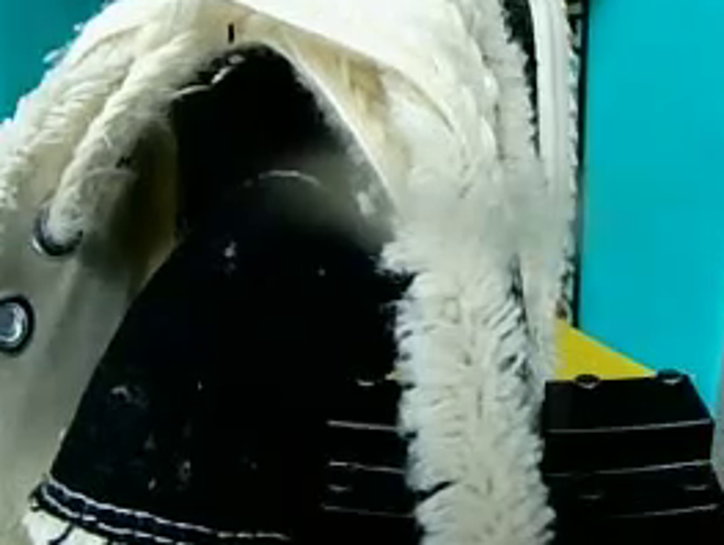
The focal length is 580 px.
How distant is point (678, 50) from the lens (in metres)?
0.201

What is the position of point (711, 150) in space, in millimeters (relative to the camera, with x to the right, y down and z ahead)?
(134, -43, 192)

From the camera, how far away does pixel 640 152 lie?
0.808 ft

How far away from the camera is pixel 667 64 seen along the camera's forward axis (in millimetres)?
212

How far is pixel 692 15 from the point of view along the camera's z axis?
18.5 centimetres

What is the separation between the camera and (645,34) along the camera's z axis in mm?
223

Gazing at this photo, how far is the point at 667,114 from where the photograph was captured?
0.718ft

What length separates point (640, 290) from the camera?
0.267m

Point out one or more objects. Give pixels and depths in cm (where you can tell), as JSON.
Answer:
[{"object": "shoe", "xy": [345, 26]}, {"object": "shoebox", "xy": [648, 67], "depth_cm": 22.7}]

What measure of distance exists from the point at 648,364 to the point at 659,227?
7.4 cm

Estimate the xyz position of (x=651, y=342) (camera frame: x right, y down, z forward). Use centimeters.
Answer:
(13.8, 4.1, 26.3)

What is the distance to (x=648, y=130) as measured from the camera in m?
0.237
